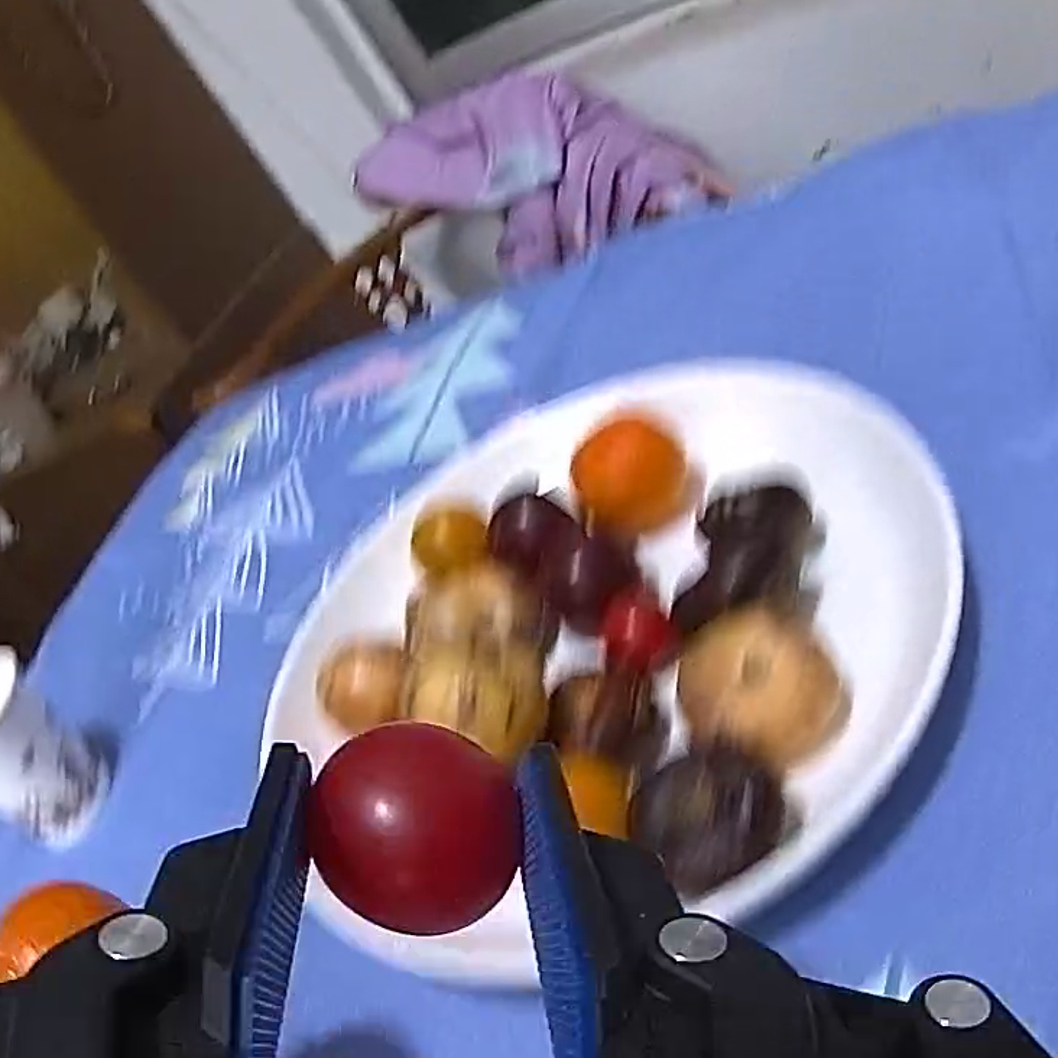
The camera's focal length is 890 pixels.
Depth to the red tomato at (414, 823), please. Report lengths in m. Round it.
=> 0.12 m
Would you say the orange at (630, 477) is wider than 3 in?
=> no
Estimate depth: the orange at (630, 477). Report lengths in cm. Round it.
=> 33 cm
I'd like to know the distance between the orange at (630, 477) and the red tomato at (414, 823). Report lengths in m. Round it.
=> 0.24 m
